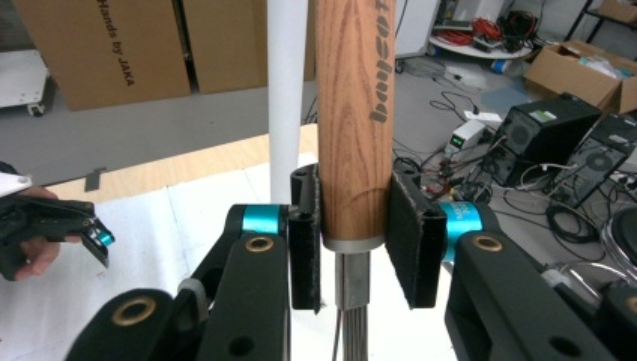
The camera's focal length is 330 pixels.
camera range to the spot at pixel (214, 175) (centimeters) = 56
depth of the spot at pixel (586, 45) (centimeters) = 220
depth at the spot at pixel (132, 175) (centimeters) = 57
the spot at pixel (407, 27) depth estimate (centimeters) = 226
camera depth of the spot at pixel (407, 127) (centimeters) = 187
